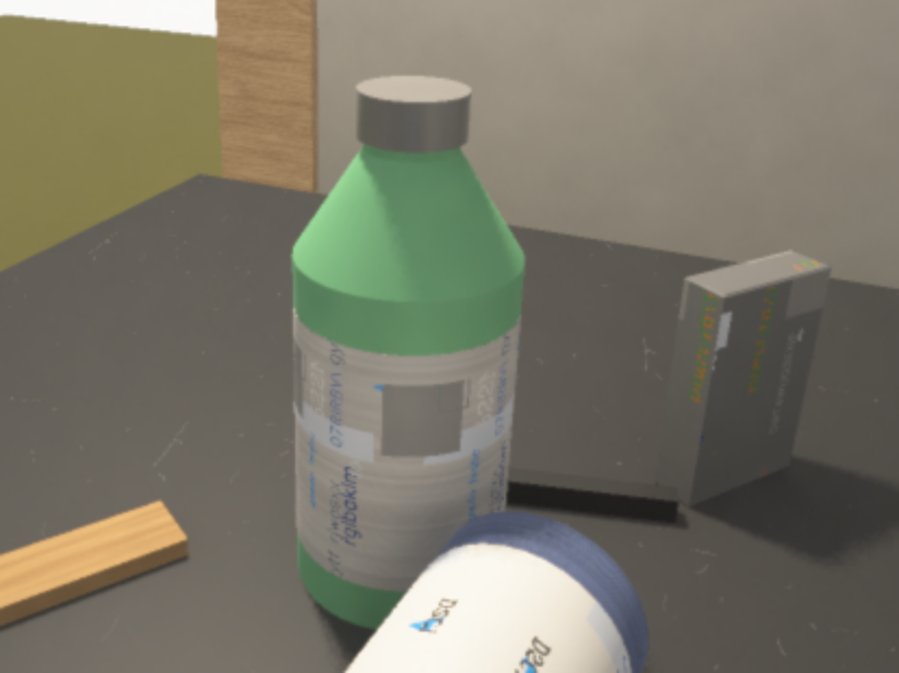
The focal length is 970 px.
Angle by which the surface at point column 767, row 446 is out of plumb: 0 deg
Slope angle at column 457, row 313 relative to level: 90 deg
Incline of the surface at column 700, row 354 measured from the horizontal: 90 deg
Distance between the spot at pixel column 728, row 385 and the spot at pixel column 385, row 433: 13.3 cm
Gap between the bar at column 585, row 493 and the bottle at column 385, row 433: 0.8 cm
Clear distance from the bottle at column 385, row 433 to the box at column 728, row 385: 7.0 cm
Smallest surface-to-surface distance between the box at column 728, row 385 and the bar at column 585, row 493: 0.5 cm
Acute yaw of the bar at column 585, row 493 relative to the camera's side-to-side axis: 7 deg
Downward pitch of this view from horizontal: 27 deg
